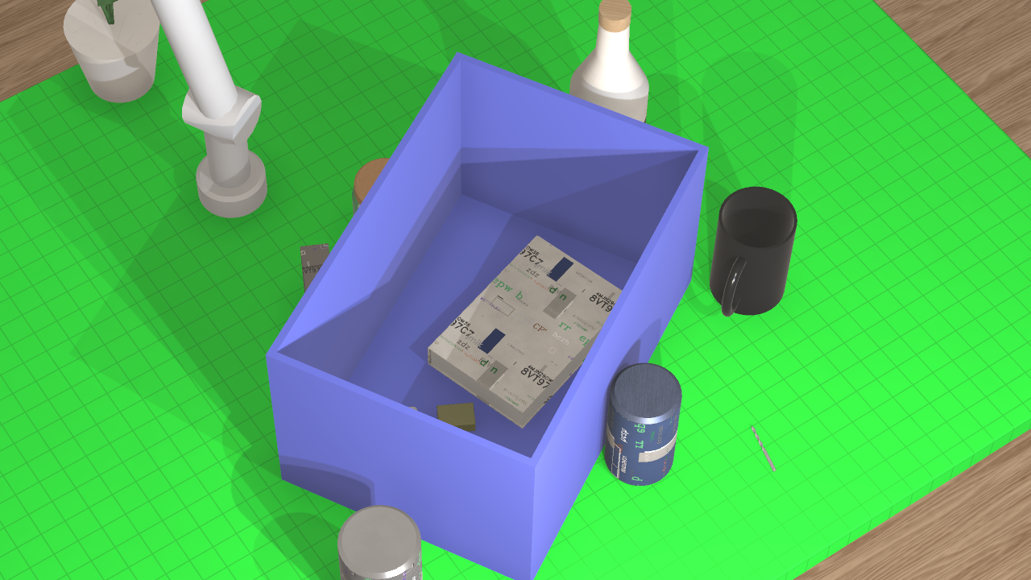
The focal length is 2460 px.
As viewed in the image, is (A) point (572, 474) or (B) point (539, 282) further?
(B) point (539, 282)

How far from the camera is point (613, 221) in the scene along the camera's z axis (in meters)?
2.433

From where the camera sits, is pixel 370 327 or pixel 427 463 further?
pixel 370 327

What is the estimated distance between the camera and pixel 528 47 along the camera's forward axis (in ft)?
8.629

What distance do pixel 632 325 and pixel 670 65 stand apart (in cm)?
45.3

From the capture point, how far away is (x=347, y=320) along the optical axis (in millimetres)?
2311

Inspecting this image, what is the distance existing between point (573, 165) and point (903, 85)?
0.428m

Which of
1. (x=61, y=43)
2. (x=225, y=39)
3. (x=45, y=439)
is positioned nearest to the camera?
(x=45, y=439)

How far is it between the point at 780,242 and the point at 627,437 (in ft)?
0.830

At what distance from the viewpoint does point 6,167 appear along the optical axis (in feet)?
8.303

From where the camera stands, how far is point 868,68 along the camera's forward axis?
8.599 feet

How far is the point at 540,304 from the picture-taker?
2.406 m

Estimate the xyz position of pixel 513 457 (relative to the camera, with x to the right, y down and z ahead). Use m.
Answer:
(-0.002, 0.143, 2.094)

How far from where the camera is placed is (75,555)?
228.2 cm

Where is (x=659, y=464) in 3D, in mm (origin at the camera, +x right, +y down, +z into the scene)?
(135, 163, 2302)

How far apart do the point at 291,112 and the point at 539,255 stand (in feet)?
1.080

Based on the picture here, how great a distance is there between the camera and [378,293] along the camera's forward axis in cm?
237.2

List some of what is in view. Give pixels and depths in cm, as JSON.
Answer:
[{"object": "book", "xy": [525, 331], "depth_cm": 238.9}, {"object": "mug", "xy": [749, 267], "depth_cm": 237.4}]
